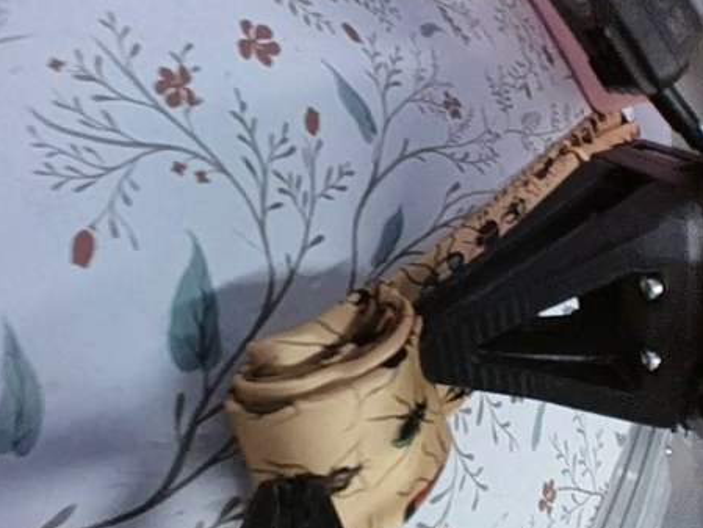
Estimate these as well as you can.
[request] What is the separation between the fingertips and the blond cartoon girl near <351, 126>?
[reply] No blond cartoon girl in this image.
